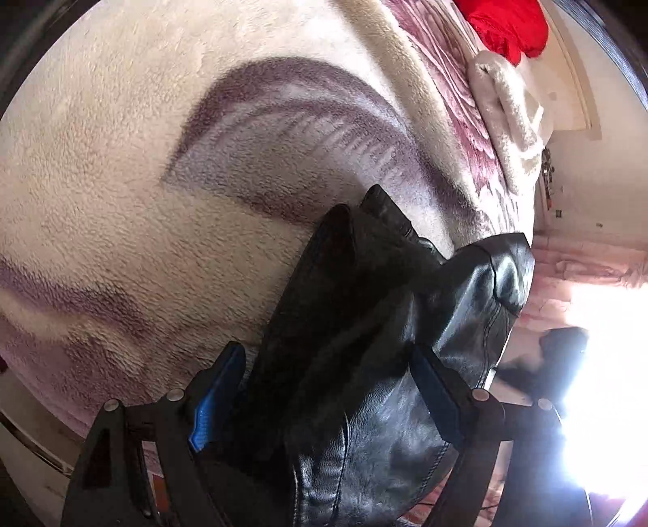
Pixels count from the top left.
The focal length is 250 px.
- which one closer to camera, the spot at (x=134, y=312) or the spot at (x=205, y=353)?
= spot at (x=134, y=312)
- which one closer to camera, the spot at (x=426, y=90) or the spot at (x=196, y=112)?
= spot at (x=196, y=112)
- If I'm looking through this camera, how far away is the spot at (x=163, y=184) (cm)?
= 8.9
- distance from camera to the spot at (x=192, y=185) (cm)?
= 9.7
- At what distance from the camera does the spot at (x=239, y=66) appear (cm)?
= 9.6
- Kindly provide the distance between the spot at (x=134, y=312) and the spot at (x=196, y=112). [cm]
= 9.6
